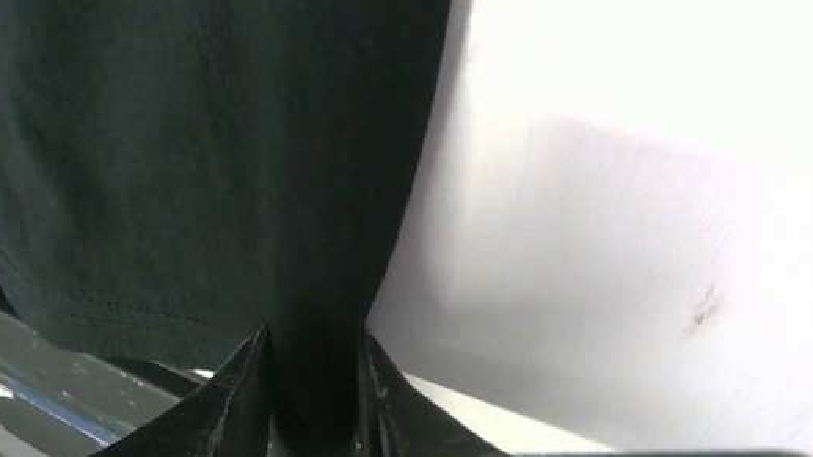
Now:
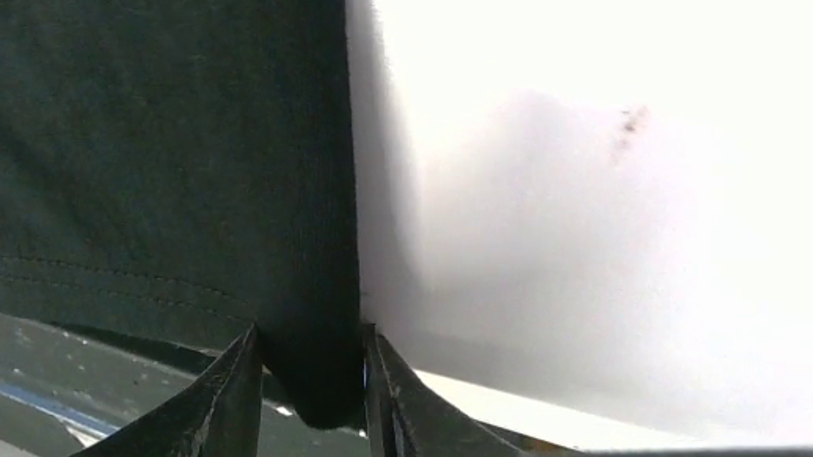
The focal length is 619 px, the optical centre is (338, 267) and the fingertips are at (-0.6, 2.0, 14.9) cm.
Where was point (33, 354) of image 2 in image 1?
[85, 383]
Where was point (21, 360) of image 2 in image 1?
[71, 385]
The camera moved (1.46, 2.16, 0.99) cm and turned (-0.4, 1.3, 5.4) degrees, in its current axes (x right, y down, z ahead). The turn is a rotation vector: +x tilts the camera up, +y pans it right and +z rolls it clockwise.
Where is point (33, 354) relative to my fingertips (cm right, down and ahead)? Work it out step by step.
Same point in image 1: (85, 383)
Lens distortion: small
Without the rotation = (85, 383) rotated by (0.4, -1.3, -5.4) degrees = (81, 404)
Shift in y = 404 - 354 = 50 px
Pixels from centre = 404 - 267 = 137 px
Depth = (focal length * move down - pixels from centre * move ahead) / shift = (619 * 2.16 - 137 * 0.99) / 50 = (1337.04 - 135.63) / 50 = 1201.41 / 50 = 24.0 cm
Right of the camera: about -12.0 cm
Down from the camera: about 3.4 cm
Offset = (right, down, depth) - fingertips = (-12.0, 3.4, 24.0) - (-0.6, 2.0, 14.9) = (-11.4, 1.4, 9.1) cm
Between the fingers? no
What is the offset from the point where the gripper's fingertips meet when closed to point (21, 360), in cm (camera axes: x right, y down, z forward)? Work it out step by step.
Same point in image 1: (71, 385)
Lens distortion: small
Without the rotation = (71, 385) rotated by (0.4, -1.3, -5.4) degrees = (67, 407)
Shift in y = 407 - 360 = 47 px
Pixels from centre = 407 - 267 = 140 px
Depth = (focal length * move down - pixels from centre * move ahead) / shift = (619 * 2.16 - 140 * 0.99) / 47 = (1337.04 - 138.6) / 47 = 1198.44 / 47 = 25.5 cm
Right of the camera: about -13.2 cm
Down from the camera: about 3.9 cm
Offset = (right, down, depth) - fingertips = (-13.2, 3.9, 25.5) - (-0.6, 2.0, 14.9) = (-12.6, 1.9, 10.6) cm
Between the fingers? no
